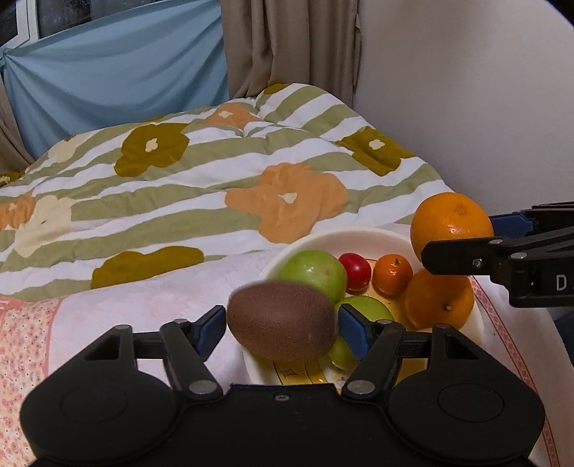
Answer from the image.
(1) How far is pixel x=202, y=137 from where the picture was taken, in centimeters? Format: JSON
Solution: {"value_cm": 67.6}
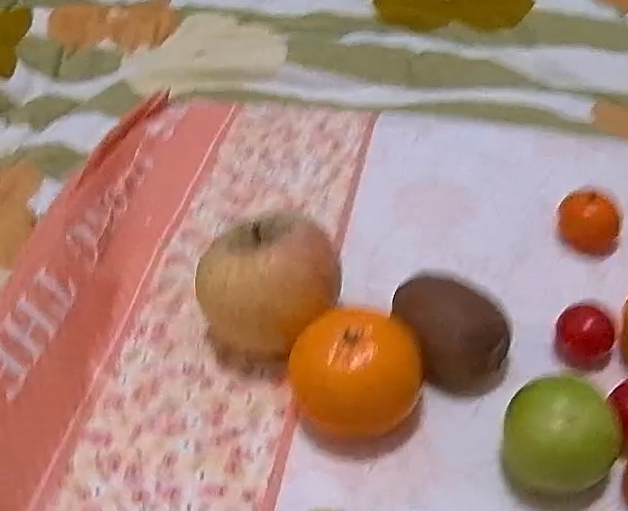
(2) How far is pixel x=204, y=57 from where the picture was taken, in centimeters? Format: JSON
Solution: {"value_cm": 98.3}
